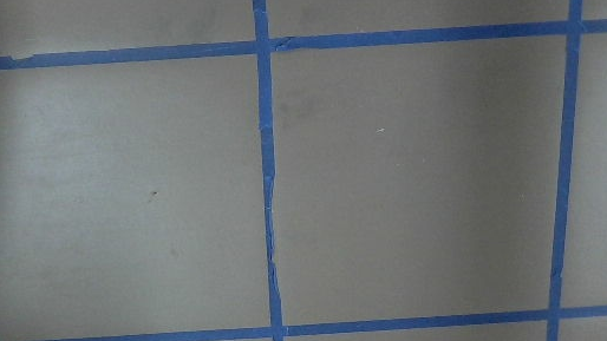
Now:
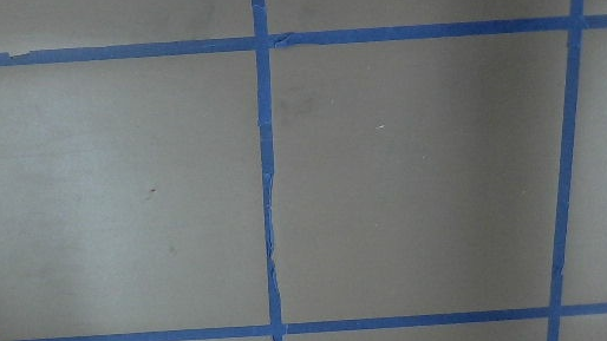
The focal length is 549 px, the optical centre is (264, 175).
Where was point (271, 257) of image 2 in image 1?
[271, 260]
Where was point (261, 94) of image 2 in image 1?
[262, 98]
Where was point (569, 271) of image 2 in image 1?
[568, 274]
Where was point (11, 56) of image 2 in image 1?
[14, 59]
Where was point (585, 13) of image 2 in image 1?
[583, 18]
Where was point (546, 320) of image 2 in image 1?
[545, 322]
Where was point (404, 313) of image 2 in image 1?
[404, 315]
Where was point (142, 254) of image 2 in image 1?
[143, 256]
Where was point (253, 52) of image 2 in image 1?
[254, 56]
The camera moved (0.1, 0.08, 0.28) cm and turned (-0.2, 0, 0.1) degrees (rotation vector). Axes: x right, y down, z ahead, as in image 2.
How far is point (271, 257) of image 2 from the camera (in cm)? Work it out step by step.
Same point in image 1: (271, 260)
Lens distortion: small
With the camera's turn undone = (271, 260) rotated by (0.2, 0, -0.1) degrees = (271, 258)
Disparity in y = 258 - 257 = 1 px, too small to triangulate
Depth by eye ≈ 45.4 cm
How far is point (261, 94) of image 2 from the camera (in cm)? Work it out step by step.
Same point in image 1: (262, 98)
Lens distortion: small
With the camera's turn undone = (262, 98) rotated by (0.2, 0, -0.1) degrees = (262, 96)
Disparity in y = 96 - 94 = 2 px, too small to triangulate
Depth by eye ≈ 42.2 cm
